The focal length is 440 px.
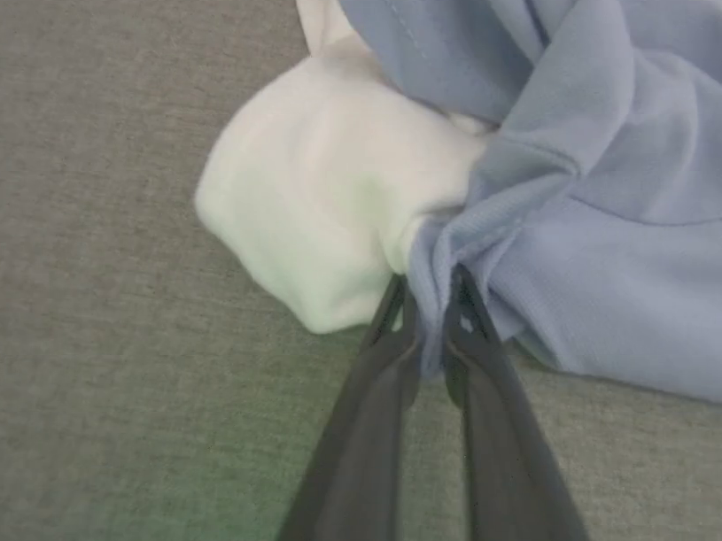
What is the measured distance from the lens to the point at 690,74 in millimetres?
106

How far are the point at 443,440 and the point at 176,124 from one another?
0.399 ft

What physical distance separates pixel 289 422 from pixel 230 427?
0.01m

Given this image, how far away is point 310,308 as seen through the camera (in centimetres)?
10.9

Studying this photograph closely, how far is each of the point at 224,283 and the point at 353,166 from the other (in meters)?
0.05

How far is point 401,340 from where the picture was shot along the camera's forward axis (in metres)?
0.08

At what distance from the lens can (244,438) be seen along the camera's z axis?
0.360 ft

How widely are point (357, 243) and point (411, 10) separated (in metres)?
0.06

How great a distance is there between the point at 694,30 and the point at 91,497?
0.20 metres

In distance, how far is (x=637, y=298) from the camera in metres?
0.10

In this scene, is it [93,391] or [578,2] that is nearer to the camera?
[578,2]

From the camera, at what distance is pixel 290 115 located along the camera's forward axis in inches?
4.37

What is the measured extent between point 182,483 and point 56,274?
0.211 feet

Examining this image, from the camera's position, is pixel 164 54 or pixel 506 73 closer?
pixel 506 73

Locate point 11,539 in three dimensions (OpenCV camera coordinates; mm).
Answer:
(-77, 60, 104)

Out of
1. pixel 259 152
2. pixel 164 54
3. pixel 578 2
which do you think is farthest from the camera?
pixel 164 54

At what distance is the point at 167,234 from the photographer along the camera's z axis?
127 millimetres

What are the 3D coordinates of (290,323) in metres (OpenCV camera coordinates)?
(-0.018, 0.014, 0.118)

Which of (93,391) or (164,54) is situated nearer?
(93,391)

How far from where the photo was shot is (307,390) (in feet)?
0.37

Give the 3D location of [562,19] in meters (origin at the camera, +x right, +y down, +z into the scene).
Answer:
(0.046, -0.058, 0.091)

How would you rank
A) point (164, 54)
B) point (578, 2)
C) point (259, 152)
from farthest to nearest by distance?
point (164, 54)
point (259, 152)
point (578, 2)

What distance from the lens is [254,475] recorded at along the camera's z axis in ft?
0.35
